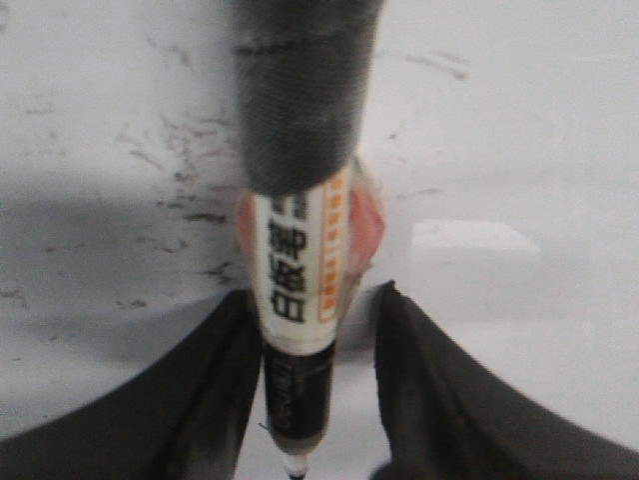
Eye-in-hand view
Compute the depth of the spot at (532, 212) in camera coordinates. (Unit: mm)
approx. 106 mm
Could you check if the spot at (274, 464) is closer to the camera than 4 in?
no
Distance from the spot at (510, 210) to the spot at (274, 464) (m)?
approx. 0.111 m
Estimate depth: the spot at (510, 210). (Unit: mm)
approx. 105 mm
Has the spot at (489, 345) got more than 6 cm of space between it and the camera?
yes
